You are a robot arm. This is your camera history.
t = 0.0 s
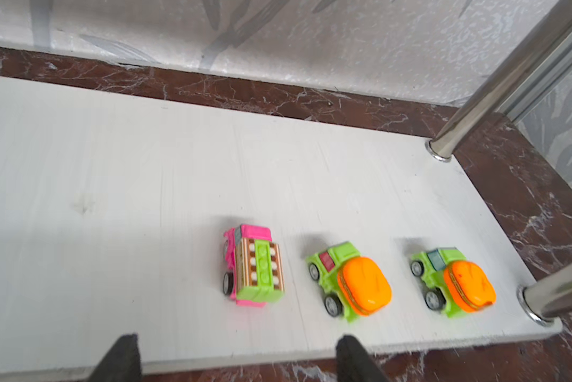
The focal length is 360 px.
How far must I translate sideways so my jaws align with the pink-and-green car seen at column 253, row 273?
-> 0.008 meters to the right
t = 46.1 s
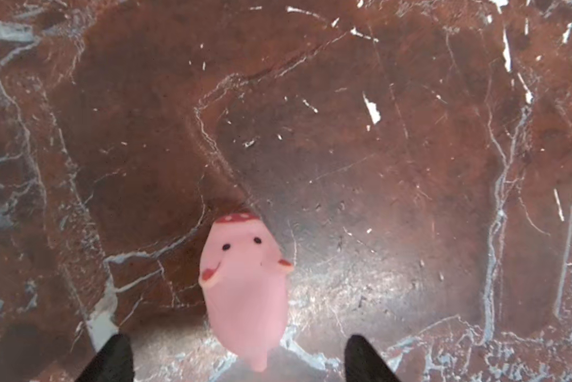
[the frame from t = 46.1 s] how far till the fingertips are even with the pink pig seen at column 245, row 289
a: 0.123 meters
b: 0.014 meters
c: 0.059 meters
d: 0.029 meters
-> d
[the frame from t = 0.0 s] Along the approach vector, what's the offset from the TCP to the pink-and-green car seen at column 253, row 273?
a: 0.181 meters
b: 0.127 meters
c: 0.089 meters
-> c
